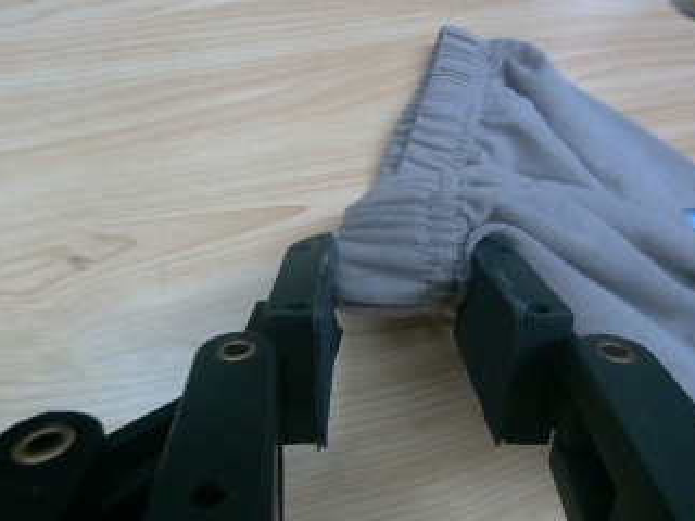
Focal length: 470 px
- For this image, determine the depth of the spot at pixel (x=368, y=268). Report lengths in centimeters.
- About 12.0 cm.
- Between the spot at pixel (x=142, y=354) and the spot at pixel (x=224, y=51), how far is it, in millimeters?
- The distance is about 177 mm.
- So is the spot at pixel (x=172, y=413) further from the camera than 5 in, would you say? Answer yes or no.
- No.
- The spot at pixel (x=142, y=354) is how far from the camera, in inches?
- I'd estimate 6.7 in.
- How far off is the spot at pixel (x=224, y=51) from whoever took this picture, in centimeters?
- Somewhere near 26.3 cm.
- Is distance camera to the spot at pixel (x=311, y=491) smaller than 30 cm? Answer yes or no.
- Yes.
